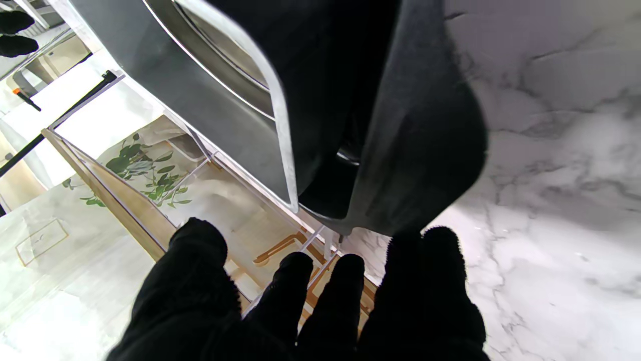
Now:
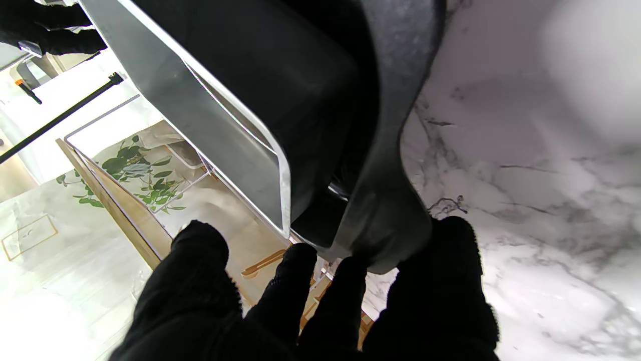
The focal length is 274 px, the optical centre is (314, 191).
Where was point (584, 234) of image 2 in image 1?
out of view
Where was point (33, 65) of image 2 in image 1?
[28, 73]
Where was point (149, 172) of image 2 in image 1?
[153, 168]
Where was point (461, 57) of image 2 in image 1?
out of view
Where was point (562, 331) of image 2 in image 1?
[611, 274]
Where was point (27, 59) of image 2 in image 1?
[22, 67]
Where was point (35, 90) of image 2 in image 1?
[33, 97]
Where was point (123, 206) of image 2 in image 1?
[118, 194]
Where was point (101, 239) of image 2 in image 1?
[112, 238]
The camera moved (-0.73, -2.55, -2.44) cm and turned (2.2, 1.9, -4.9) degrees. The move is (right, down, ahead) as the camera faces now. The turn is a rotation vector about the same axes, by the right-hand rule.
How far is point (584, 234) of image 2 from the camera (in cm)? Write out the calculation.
In image 1: out of view, so can't triangulate
Depth by eye ~ 11.9 cm
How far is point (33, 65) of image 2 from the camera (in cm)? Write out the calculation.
In image 1: (28, 73)
Lens distortion: too large to triangulate
Depth by eye ~ 115.6 cm
